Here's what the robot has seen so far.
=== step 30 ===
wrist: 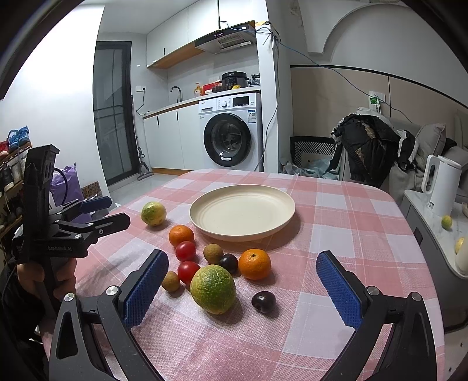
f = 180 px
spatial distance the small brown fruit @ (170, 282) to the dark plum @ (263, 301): 11.0 cm
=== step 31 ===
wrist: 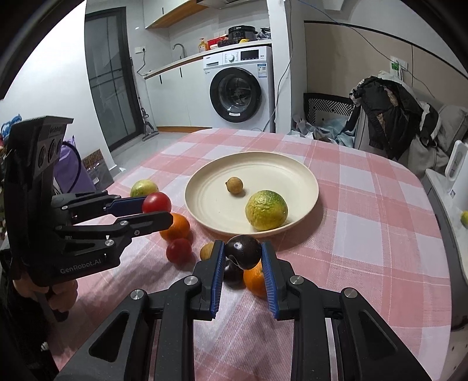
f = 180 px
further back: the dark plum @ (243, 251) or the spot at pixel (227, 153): the spot at pixel (227, 153)
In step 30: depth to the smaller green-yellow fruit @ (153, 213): 31.4 cm
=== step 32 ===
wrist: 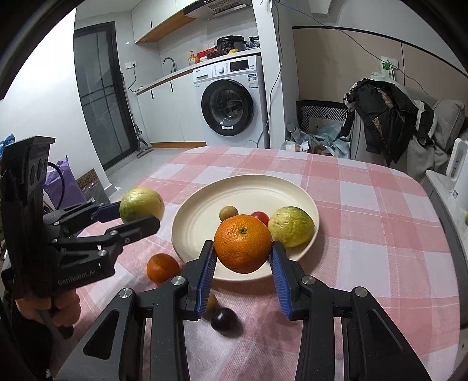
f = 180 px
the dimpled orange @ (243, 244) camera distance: 10.8 cm
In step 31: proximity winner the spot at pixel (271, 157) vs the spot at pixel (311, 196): the spot at pixel (311, 196)
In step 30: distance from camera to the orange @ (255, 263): 20.0 cm
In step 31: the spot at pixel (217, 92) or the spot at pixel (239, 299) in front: the spot at pixel (239, 299)
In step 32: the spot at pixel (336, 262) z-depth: 18.8 cm
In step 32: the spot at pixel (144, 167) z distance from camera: 182.8 cm
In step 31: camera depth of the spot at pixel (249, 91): 130.2 cm
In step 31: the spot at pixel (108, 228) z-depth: 10.7 cm
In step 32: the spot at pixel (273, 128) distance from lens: 131.1 cm
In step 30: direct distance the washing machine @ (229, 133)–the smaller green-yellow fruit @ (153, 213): 150.5 cm
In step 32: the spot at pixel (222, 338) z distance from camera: 13.7 cm
